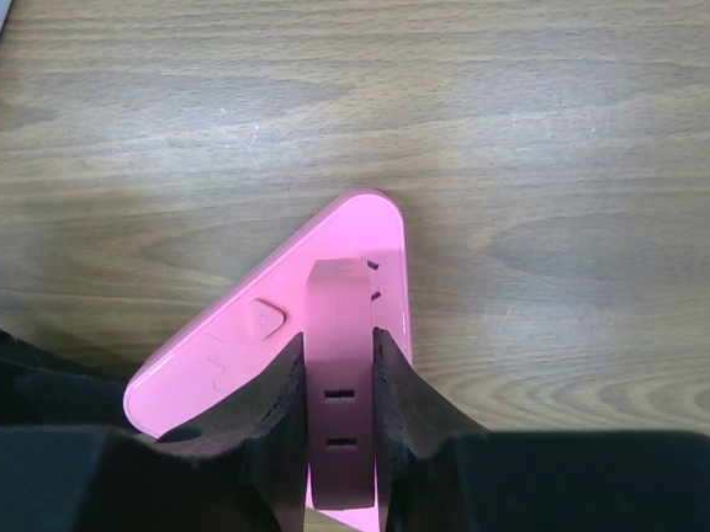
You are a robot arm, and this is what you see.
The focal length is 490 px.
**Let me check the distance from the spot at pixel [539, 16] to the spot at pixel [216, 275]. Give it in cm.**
Roughly 17.4 cm.

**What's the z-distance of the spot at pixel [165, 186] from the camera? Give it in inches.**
Roughly 8.7 in.

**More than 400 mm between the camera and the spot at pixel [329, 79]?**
No.

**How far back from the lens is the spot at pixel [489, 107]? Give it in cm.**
Roughly 20.0 cm.

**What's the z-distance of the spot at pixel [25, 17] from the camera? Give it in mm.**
Roughly 213 mm.

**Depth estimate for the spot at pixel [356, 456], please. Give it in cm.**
Roughly 11.7 cm.

